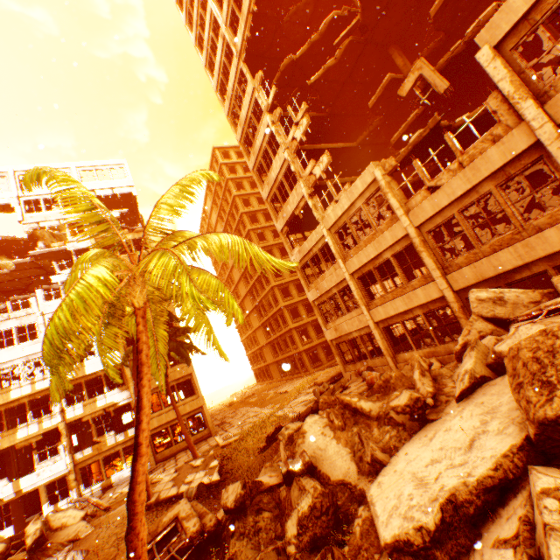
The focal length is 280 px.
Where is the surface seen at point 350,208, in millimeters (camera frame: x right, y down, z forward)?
(3748, -3794, 14898)

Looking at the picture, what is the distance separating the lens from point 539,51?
14578 mm

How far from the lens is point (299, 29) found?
814 inches

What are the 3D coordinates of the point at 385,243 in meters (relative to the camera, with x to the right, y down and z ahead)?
(5.02, -1.73, 13.34)

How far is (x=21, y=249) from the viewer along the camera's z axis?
33.2 m

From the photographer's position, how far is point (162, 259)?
17.5 feet

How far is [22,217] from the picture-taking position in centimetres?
2552

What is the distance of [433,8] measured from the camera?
13.7m

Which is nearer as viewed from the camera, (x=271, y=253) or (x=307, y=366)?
(x=307, y=366)

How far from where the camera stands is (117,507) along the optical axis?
15.5 metres

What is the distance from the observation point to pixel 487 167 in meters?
9.02

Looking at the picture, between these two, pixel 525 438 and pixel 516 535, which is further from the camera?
pixel 525 438

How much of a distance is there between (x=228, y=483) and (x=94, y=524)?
7.12 m

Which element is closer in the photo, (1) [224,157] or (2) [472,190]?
(2) [472,190]

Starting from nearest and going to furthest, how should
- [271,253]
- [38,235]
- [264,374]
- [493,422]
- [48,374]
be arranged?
[493,422], [48,374], [38,235], [271,253], [264,374]

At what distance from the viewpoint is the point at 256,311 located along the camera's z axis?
46.5 meters

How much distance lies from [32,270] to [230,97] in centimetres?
2494

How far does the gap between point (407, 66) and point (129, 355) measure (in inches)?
969

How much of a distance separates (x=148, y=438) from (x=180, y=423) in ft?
38.3

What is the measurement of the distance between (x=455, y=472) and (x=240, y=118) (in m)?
25.4

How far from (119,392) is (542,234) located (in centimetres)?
2799

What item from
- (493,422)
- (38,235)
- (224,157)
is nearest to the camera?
(493,422)

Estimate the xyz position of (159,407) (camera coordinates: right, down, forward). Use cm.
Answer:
(-1696, 1795, 3947)
